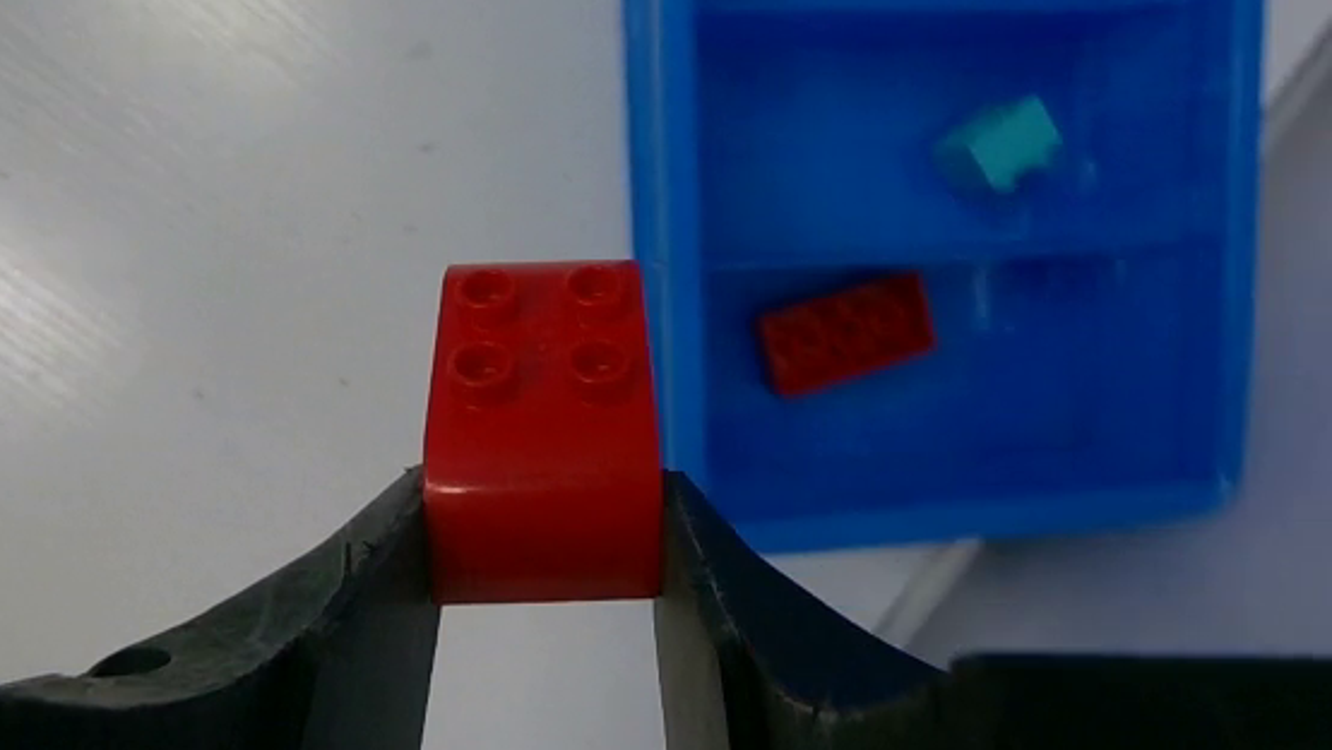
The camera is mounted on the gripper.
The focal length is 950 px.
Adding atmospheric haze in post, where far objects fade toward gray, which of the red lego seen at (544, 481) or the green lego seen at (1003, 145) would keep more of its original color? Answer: the red lego
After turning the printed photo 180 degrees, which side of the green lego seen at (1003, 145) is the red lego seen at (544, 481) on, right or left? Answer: right
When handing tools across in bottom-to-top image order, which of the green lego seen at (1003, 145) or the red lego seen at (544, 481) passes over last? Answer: the green lego
